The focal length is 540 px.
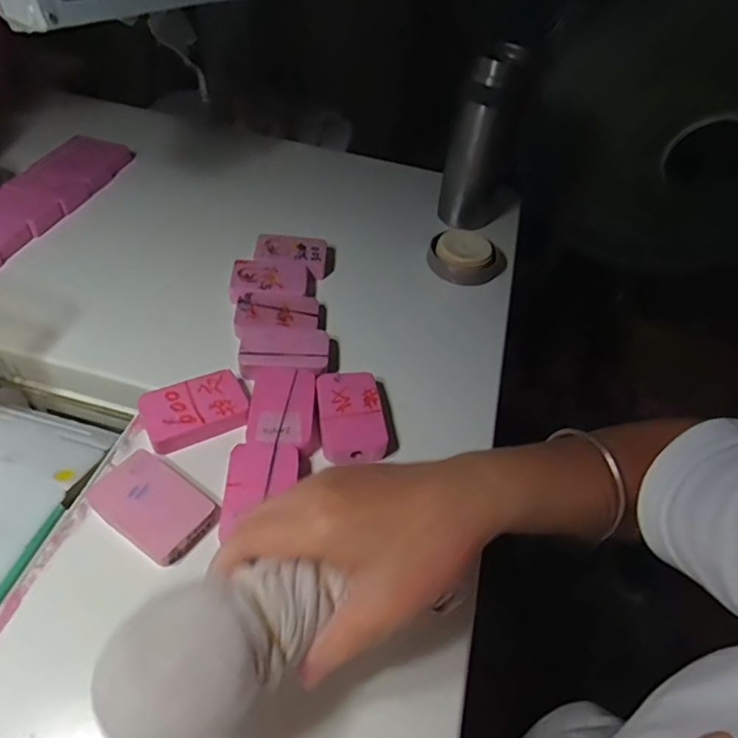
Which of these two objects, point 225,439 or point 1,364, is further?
point 1,364

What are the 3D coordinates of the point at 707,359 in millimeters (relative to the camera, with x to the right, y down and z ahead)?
(810, -22, 1297)

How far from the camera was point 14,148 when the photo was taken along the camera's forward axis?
64.4 centimetres

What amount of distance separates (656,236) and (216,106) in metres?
0.765

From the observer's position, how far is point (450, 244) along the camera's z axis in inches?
21.73

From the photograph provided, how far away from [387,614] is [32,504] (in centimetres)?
23.4

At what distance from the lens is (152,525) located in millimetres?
335

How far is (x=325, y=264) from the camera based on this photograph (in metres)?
0.532

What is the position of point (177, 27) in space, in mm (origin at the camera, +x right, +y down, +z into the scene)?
(-169, -300, 477)

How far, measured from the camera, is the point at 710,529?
243 millimetres

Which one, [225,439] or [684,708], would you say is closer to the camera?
[684,708]

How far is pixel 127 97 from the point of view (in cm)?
86.9

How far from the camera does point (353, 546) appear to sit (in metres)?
0.250

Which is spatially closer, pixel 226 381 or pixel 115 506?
pixel 115 506

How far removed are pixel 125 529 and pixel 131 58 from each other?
78.7 centimetres

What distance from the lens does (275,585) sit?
9.88 inches

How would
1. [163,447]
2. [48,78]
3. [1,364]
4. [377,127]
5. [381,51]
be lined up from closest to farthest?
[163,447] < [1,364] < [48,78] < [381,51] < [377,127]

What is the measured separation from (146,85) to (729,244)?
102.2 centimetres

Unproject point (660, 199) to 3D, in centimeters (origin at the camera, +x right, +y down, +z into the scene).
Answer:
(45.7, -26.5, 85.1)

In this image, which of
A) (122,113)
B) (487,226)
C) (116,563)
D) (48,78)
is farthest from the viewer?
(48,78)

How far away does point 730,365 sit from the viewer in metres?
1.331

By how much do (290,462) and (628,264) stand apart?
0.886 meters

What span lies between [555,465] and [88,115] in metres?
0.733
